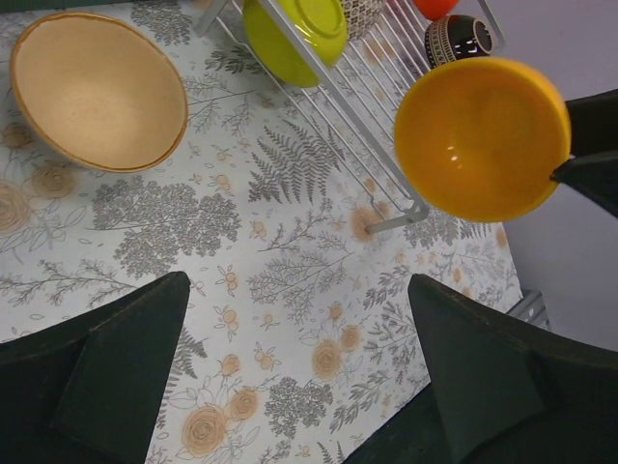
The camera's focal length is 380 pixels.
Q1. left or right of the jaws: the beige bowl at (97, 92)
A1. left

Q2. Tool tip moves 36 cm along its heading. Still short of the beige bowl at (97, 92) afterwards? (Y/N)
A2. N

